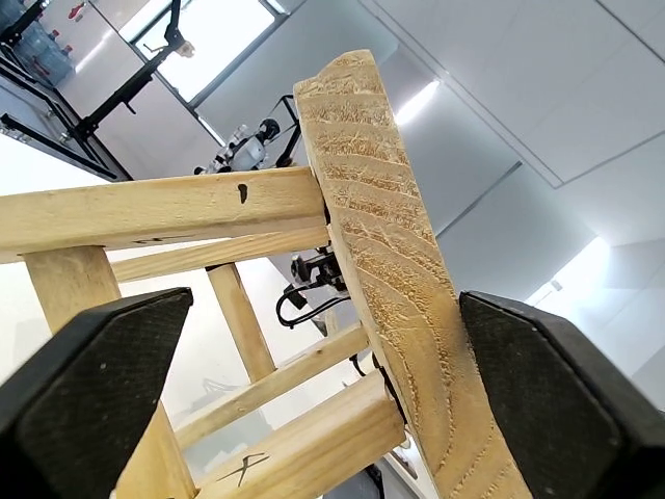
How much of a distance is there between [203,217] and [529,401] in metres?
0.113

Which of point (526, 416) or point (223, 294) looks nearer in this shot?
point (526, 416)

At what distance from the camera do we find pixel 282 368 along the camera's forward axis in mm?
265

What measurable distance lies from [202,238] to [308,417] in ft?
0.315

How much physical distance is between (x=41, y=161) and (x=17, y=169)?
0.061 meters

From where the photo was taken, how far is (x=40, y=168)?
16.03 inches

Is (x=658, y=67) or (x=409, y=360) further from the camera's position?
(x=658, y=67)

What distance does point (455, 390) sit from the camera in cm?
9.7

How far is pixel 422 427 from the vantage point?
94 millimetres

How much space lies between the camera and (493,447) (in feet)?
0.314

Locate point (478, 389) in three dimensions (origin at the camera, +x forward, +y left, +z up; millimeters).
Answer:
(98, -45, -36)

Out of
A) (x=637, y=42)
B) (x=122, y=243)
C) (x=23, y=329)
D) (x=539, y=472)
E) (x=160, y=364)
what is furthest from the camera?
(x=637, y=42)

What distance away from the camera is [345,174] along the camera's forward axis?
111 millimetres

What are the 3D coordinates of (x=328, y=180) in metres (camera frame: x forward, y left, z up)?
(0.110, 0.001, 0.032)

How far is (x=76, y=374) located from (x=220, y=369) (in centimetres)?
34.1

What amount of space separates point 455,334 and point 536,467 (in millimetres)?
40

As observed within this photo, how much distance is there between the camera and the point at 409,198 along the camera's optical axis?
0.111m

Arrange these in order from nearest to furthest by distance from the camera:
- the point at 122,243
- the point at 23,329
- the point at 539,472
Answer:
the point at 539,472 < the point at 122,243 < the point at 23,329

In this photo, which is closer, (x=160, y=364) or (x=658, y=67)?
(x=160, y=364)

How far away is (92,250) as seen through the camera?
0.115 metres

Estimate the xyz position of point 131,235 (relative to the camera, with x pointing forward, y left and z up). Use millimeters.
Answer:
(111, 71, 13)

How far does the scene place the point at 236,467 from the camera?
0.132 meters

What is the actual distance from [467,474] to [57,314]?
14.5 centimetres
